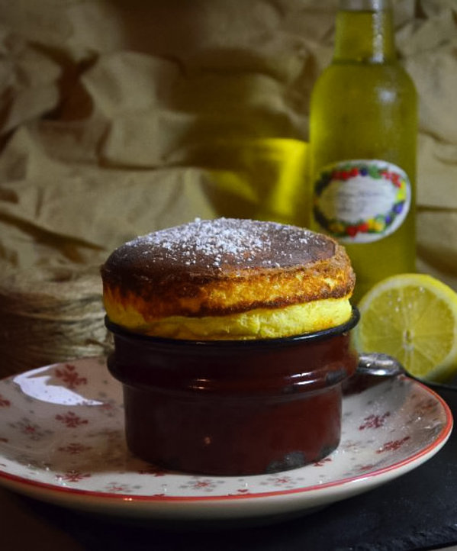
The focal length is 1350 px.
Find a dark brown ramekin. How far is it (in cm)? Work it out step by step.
Position in the image: (234, 399)
Endpoints: (124, 401), (339, 397)
Apparent size = √((339 - 124)² + (401 - 397)²) = 215 px
True size ≈ 9.0 cm
Depth = focal length × true size / apparent size = 1350 × 9.0 / 215 = 56.5 cm
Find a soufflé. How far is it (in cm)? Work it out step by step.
Position in the image: (232, 344)
Endpoints: (207, 220), (255, 472)
Apparent size = √((255 - 207)² + (472 - 220)²) = 257 px
True size ≈ 10.7 cm
Depth = focal length × true size / apparent size = 1350 × 10.7 / 257 = 56.2 cm
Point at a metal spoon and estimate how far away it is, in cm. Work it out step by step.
Position in the image: (379, 365)
Endpoints: (358, 362), (406, 370)
Apparent size = √((406 - 358)² + (370 - 362)²) = 49 px
True size ≈ 2.2 cm
Depth = focal length × true size / apparent size = 1350 × 2.2 / 49 = 60.6 cm
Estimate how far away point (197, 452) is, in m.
0.57
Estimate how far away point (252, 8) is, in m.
0.90
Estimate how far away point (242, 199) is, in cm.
91.2
